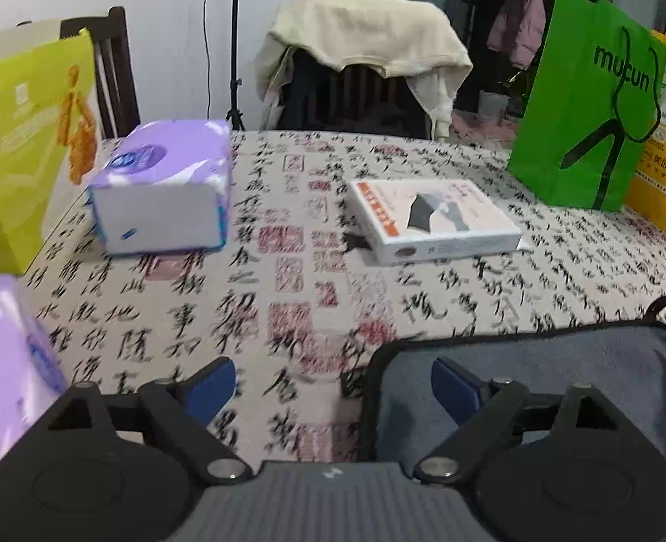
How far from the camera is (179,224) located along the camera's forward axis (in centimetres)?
23.7

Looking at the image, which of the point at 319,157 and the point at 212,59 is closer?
the point at 319,157

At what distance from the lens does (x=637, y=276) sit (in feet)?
0.956

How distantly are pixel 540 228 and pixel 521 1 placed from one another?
102.61 inches

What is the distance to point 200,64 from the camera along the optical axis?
3.784 feet

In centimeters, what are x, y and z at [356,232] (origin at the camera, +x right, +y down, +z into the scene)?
(1.9, -3.1, 29.5)

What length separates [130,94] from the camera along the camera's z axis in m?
0.774

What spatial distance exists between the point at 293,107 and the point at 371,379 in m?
1.073

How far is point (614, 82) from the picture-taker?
28.3cm

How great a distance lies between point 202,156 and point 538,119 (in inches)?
15.34

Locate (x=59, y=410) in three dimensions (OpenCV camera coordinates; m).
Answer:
(-0.069, 0.035, 0.068)

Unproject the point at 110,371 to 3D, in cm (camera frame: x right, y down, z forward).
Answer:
(-12.6, 5.6, 17.3)

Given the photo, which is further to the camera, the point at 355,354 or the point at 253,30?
the point at 253,30

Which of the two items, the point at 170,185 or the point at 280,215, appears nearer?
the point at 170,185

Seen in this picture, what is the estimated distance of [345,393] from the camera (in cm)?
18.2

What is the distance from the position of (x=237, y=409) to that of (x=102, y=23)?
0.934 metres

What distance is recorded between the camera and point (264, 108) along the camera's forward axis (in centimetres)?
108.0

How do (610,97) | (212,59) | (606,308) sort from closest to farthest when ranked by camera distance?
(606,308) < (610,97) < (212,59)

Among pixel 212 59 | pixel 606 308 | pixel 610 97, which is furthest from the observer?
pixel 212 59

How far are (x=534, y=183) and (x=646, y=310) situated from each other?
0.219m

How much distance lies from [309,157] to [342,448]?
1.081 feet

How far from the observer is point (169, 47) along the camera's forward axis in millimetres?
984

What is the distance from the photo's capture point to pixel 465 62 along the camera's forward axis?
99.2 cm
